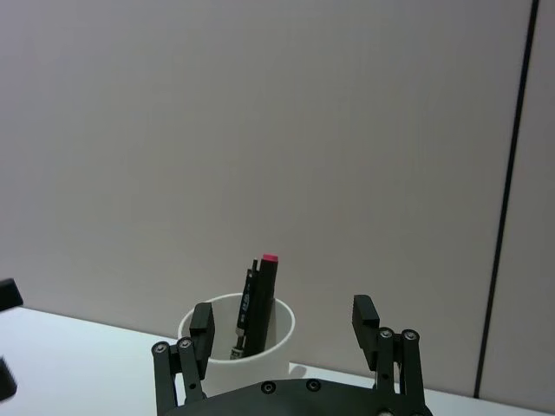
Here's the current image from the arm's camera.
Operator: distance camera the point at (105, 103)
Options: 14.1 in | 22.7 in
Robot: 14.1 in
Operator: I wonder if the point at (366, 229) is further away from the camera than the point at (243, 263).
Options: No | Yes
Robot: No
Operator: The point at (495, 394) — depth?
Options: 5.6 in | 11.9 in
Robot: 11.9 in
Operator: How far does the camera sit from the point at (482, 305)?
Options: 23.8 in | 11.2 in
Robot: 11.2 in
Operator: which one closer to camera, the point at (173, 41) or the point at (227, 362)?
Options: the point at (227, 362) | the point at (173, 41)
Robot: the point at (227, 362)
Operator: Distance between the point at (243, 263) and the point at (495, 394) please
Options: 7.0 in | 4.8 in | 10.2 in | 3.3 in
Robot: 10.2 in
